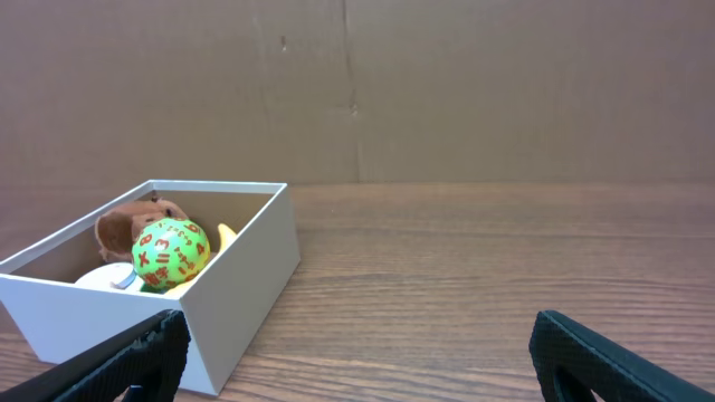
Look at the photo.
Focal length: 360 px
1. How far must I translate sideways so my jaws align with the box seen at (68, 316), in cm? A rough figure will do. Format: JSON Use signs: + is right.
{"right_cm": -22}
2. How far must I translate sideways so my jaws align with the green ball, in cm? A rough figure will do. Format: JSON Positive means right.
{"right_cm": -16}
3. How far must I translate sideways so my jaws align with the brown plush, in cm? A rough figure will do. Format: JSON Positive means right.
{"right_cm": -23}
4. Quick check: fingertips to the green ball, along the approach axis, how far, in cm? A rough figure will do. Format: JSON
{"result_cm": 19}
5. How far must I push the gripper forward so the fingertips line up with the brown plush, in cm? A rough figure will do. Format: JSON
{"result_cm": 24}
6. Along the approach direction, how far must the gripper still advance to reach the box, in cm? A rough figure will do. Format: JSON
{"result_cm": 14}
